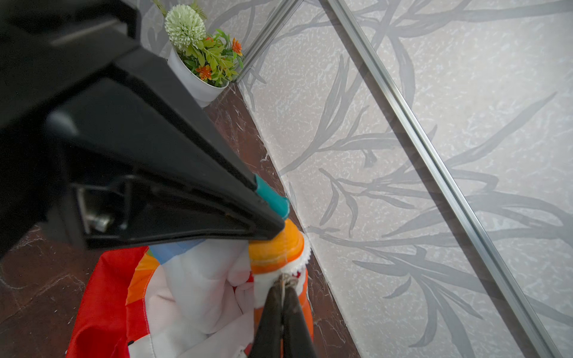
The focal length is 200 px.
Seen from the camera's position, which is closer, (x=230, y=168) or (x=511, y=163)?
(x=230, y=168)

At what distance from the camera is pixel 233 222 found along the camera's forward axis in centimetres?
9.3

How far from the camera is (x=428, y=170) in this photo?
451 mm

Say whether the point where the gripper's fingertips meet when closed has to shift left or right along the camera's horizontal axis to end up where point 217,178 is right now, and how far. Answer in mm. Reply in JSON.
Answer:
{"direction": "left", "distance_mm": 20}

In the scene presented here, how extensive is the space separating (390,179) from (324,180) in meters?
0.182

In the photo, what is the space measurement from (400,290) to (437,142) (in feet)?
1.213

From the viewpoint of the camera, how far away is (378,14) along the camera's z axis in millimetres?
504

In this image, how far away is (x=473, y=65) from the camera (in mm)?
419

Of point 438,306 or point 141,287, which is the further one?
point 438,306

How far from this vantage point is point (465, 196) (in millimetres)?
447

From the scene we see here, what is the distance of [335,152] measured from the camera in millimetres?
604

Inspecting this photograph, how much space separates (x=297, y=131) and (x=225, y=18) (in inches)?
14.65

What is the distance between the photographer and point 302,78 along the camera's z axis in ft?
2.096

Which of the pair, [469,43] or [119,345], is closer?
[119,345]

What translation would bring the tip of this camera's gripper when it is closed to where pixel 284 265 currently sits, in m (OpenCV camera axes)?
(0.004, -0.009, 0.010)

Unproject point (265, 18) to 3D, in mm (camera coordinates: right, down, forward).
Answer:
(-44, -482, 637)

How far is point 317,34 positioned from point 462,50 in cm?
35.6

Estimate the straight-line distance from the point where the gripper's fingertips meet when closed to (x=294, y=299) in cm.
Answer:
1.8

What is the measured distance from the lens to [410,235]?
1.695 ft

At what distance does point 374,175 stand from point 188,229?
0.551m

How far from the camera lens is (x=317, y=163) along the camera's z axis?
0.641m

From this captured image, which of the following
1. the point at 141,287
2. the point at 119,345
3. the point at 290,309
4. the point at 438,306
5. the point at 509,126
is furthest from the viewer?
the point at 438,306

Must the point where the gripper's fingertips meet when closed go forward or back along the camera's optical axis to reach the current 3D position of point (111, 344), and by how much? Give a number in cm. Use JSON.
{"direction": "forward", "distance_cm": 12.2}

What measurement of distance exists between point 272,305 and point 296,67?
2.259ft

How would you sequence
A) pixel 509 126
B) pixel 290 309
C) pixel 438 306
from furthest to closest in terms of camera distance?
pixel 438 306 > pixel 509 126 > pixel 290 309

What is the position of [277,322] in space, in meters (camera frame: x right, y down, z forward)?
(-0.001, 0.045, 0.069)

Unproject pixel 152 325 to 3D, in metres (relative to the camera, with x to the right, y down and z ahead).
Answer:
(-0.155, 0.166, 0.245)
